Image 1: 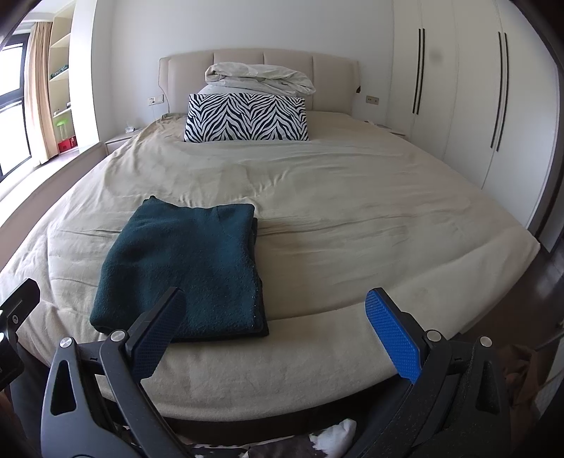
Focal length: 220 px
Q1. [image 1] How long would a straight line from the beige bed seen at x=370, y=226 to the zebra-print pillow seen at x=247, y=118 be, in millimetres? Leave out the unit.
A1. 721

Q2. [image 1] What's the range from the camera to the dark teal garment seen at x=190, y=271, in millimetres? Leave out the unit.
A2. 210

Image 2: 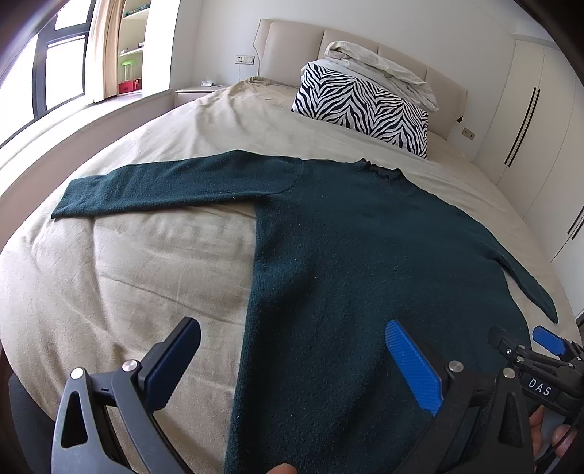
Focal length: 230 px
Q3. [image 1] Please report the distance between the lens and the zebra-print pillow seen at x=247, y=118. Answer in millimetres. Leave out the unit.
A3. 858

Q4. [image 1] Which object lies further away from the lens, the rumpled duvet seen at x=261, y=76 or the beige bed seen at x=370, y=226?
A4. rumpled duvet

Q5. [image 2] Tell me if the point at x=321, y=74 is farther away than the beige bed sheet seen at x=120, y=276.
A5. Yes.

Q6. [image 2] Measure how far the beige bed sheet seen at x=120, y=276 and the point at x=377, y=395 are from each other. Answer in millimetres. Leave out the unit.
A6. 280

